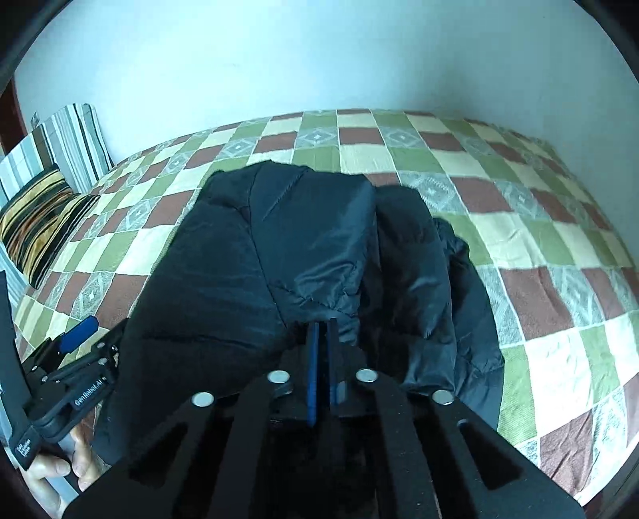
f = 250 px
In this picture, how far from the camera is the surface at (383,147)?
452 millimeters

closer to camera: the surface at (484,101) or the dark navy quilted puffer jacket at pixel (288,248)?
The dark navy quilted puffer jacket at pixel (288,248)

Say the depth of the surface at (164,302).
121 millimeters

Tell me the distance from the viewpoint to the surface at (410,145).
456 millimeters

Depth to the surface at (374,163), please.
414 millimeters

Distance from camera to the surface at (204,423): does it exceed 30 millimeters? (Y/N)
Y

